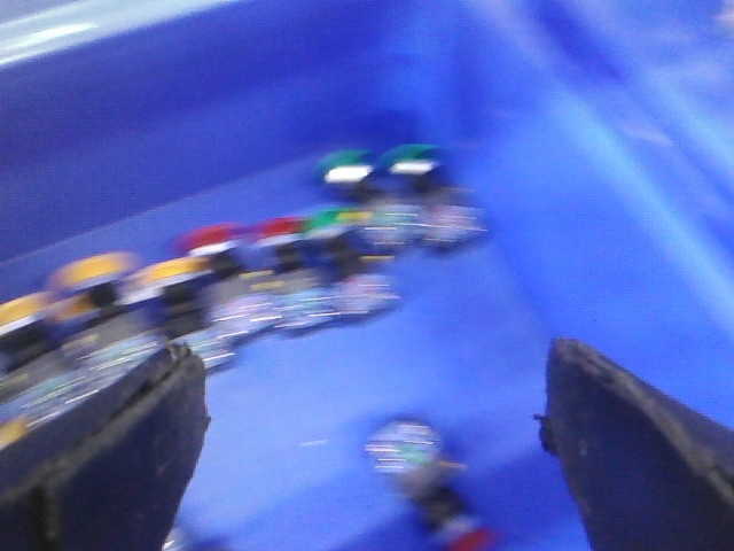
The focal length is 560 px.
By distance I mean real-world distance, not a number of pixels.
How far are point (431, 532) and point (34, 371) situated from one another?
24.8 centimetres

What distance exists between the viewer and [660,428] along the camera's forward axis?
0.075 m

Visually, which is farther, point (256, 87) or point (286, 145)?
point (286, 145)

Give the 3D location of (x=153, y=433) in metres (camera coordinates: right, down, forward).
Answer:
(-0.031, 0.027, 0.083)

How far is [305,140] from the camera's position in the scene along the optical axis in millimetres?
413

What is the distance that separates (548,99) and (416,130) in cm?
16.9

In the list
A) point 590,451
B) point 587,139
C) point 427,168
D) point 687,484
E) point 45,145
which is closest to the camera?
point 687,484

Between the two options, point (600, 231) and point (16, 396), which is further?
point (16, 396)

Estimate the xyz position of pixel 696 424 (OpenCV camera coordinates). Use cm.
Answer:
(4.3, 2.3, 7.4)

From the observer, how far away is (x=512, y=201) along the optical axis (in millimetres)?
355

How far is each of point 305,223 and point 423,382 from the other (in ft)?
0.433

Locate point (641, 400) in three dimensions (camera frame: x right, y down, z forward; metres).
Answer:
(0.039, 0.021, 0.080)

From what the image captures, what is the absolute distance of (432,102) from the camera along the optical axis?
40.1 cm

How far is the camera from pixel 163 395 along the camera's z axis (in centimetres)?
8.5

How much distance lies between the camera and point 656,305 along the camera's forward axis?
0.269 meters

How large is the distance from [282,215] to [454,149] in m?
0.133

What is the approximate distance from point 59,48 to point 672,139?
30.1cm

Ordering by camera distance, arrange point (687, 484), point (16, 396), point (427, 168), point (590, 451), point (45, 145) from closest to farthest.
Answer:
point (687, 484) < point (590, 451) < point (45, 145) < point (16, 396) < point (427, 168)

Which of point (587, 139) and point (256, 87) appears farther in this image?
point (256, 87)

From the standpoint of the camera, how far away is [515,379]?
0.371 meters

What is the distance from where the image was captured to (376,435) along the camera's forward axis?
0.354 meters

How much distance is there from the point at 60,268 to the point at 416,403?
0.843ft

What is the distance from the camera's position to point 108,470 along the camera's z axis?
0.236ft
